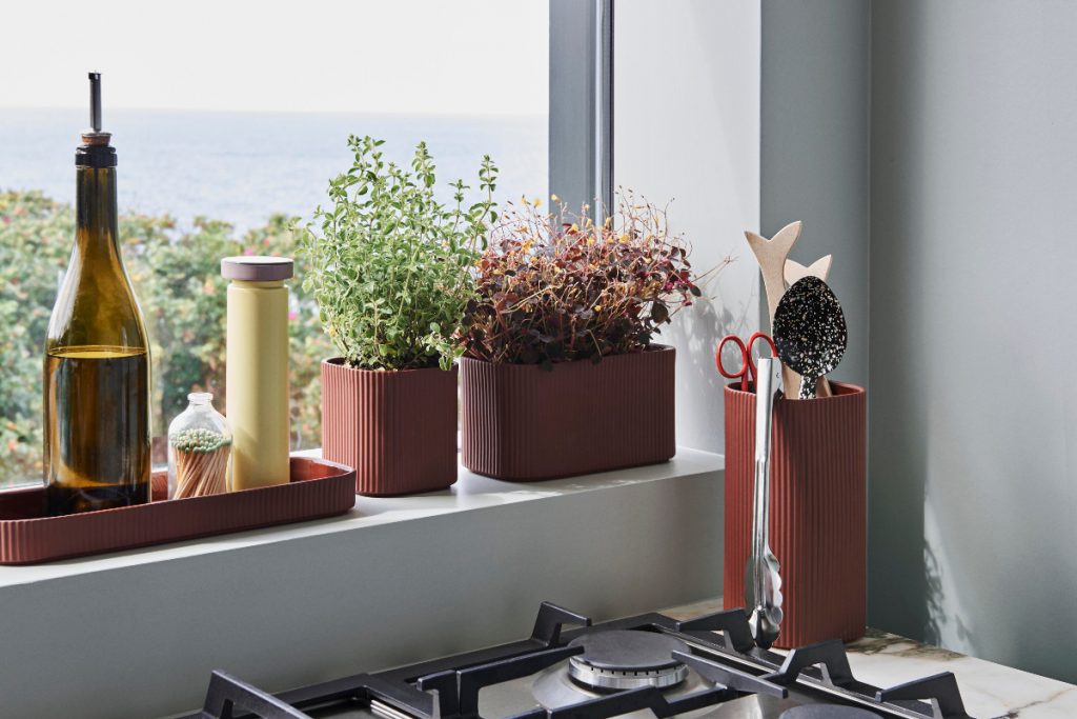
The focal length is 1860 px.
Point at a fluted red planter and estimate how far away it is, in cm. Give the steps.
Location: (805, 511)
Opposite edges: (794, 401), (815, 640)
Apparent span = sqrt((815 - 794)^2 + (640 - 401)^2) = 240 px
Actual span ≈ 20.0 cm
Depth = focal length * actual span / apparent span = 1860 * 20.0 / 240 = 155.0 cm
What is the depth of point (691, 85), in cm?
173.9
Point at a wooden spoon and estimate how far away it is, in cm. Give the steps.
Location: (776, 279)
Opposite edges: (778, 230), (788, 396)
Apparent span = sqrt((788 - 778)^2 + (396 - 230)^2) = 166 px
Actual span ≈ 14.3 cm
Depth = focal length * actual span / apparent span = 1860 * 14.3 / 166 = 160.2 cm
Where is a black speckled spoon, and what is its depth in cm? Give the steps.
Location: (810, 332)
Opposite edges: (808, 277), (812, 398)
Apparent span = sqrt((812 - 808)^2 + (398 - 277)^2) = 121 px
Actual span ≈ 10.0 cm
Depth = focal length * actual span / apparent span = 1860 * 10.0 / 121 = 153.7 cm
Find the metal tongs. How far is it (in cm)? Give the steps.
Location: (761, 552)
Opposite edges: (761, 646), (766, 358)
Apparent span = sqrt((766 - 761)^2 + (646 - 358)^2) = 288 px
Actual span ≈ 23.5 cm
Depth = focal length * actual span / apparent span = 1860 * 23.5 / 288 = 151.8 cm
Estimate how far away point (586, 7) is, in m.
1.837
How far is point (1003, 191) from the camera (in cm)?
164.3
